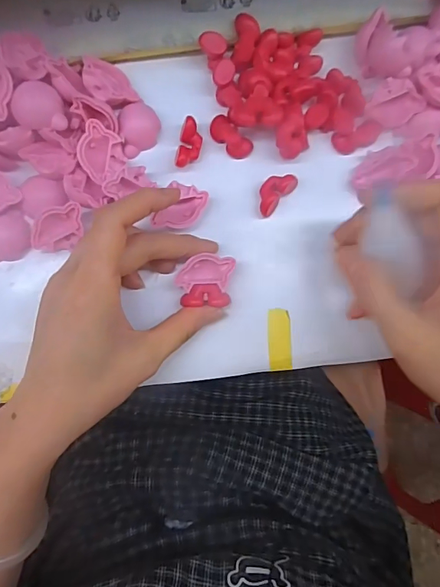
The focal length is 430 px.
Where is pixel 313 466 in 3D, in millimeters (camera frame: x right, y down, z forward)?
(84, 155, 387)

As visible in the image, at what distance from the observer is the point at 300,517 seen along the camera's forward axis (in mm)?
378

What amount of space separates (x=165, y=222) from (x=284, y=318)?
0.098 m

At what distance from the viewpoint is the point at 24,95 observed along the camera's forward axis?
25.0cm

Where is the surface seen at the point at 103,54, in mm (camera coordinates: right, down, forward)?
(-71, -146, 264)

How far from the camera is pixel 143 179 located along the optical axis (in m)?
0.272

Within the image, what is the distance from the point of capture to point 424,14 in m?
0.281

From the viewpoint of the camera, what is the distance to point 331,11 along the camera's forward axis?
277mm

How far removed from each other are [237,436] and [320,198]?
0.226m

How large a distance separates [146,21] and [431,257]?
0.220 meters

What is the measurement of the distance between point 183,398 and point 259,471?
9.2cm

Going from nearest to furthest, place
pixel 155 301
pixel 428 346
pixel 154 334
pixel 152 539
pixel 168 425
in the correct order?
pixel 428 346
pixel 154 334
pixel 155 301
pixel 152 539
pixel 168 425

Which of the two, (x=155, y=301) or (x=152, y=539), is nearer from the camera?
(x=155, y=301)

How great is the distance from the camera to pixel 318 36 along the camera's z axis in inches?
10.94

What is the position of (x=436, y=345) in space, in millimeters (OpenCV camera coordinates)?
(110, 27, 219)

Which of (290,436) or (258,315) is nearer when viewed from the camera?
(258,315)

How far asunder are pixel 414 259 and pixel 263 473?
23.8 centimetres

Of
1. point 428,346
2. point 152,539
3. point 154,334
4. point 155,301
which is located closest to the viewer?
point 428,346

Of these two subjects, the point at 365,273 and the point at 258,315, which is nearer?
the point at 365,273

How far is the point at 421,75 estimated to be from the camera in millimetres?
267

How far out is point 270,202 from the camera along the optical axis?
0.275 metres

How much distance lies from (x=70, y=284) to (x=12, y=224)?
82mm

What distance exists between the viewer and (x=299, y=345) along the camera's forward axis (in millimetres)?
286
